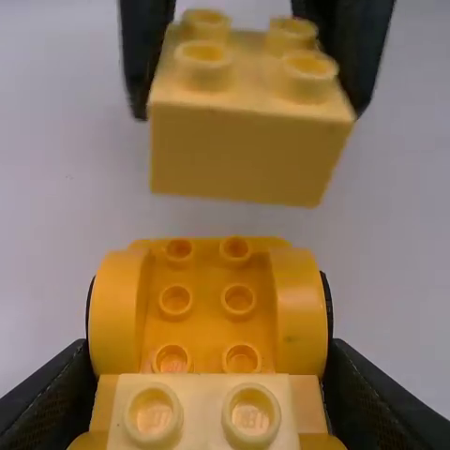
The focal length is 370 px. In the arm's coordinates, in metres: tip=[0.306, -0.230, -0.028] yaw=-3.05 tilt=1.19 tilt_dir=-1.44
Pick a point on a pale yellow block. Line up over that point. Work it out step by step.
Pale yellow block: pixel (200, 411)
Going straight down, the gripper lands at: (204, 361)
Error right in the image ≈ 0.002 m
Error up in the image ≈ -0.019 m
Image right, in the arm's axes = (cos(yaw), sin(yaw)) = (cos(-3.05), sin(-3.05)) = (-0.996, -0.091)
Image up, in the arm's axes = (-sin(yaw), cos(yaw)) = (0.091, -0.996)
Move = error right × image right + error up × image up = 0.002 × (-0.996, -0.091) + (-0.019) × (0.091, -0.996) = (-0.004, 0.019) m
Goal = tip + move = (0.306, -0.230) + (-0.004, 0.019) = (0.302, -0.211) m
Distance to move = √((-0.004)² + 0.019²) = 0.019 m
Lined up before moving (within 0.02 m)? 0.019 < 0.02, so yes
